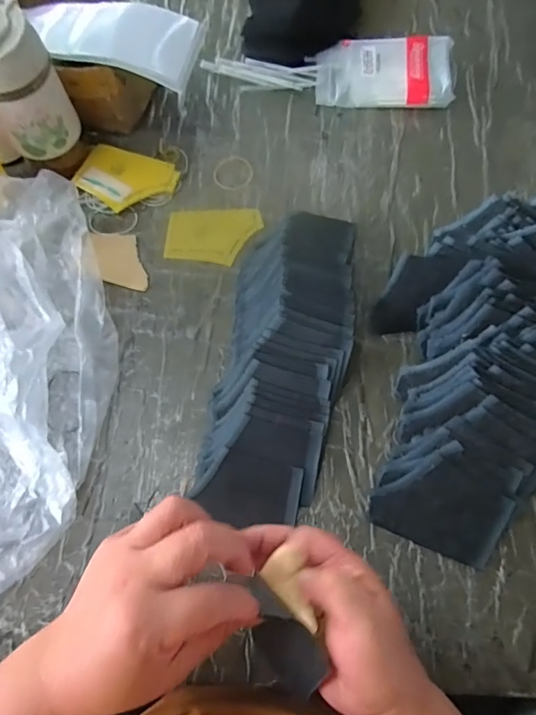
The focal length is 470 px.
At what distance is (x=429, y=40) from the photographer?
23.33 inches

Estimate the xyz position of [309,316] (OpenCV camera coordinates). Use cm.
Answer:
(3.8, -3.8, 43.3)

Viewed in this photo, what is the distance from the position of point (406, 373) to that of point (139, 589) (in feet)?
0.95

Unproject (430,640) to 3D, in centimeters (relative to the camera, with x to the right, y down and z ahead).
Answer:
(12.7, 22.1, 35.3)

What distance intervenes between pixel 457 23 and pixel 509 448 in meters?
0.59

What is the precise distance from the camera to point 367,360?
1.510ft

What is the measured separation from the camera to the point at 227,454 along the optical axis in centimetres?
41.3

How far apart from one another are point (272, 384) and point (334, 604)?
0.672 ft

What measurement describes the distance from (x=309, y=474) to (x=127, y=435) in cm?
17.4

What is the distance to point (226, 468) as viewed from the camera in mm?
406

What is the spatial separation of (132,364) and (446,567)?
0.34 metres

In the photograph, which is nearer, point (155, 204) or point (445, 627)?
point (445, 627)

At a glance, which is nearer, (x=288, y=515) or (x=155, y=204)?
(x=288, y=515)

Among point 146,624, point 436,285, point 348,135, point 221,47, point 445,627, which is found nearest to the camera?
point 146,624

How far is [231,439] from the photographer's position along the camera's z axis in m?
0.42

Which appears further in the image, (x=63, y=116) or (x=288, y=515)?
(x=63, y=116)

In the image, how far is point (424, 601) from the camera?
36.5 cm

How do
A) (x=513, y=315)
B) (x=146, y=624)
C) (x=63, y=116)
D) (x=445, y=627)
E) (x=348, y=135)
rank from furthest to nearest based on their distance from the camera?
(x=348, y=135), (x=63, y=116), (x=513, y=315), (x=445, y=627), (x=146, y=624)

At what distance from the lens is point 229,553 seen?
0.829 feet

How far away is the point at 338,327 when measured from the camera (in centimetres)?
43.0

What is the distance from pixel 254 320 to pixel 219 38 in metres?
0.46

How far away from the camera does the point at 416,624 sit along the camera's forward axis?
0.36m

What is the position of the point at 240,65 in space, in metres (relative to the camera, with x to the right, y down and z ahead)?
(-0.036, -0.387, 0.633)
